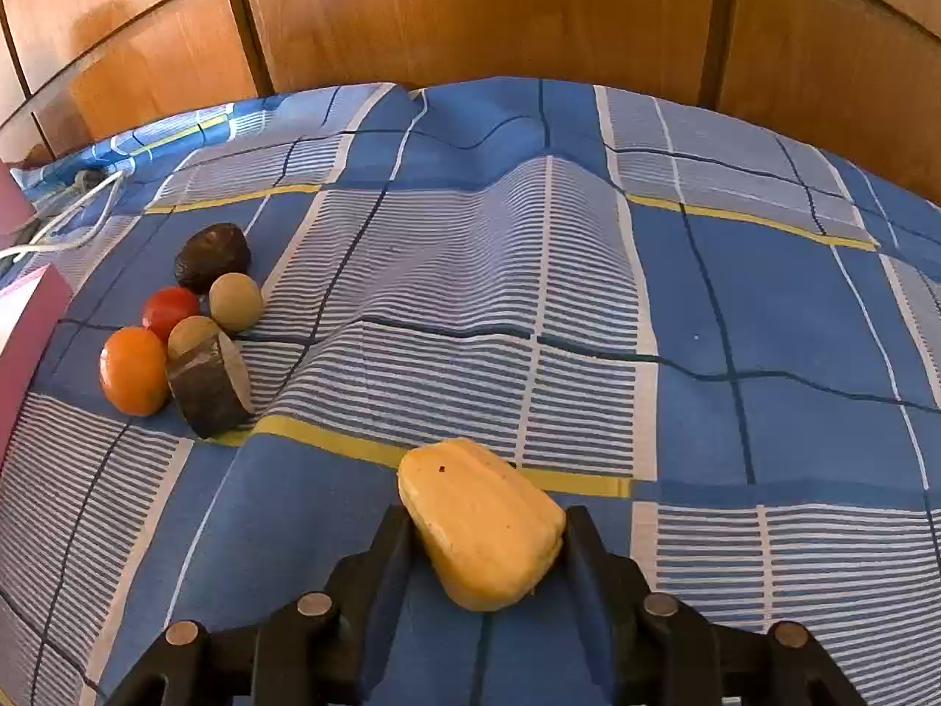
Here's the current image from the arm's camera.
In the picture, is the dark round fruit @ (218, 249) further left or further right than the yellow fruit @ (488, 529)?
left
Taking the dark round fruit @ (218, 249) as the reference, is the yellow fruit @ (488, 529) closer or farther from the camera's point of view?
closer
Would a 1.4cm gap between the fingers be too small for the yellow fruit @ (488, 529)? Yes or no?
yes
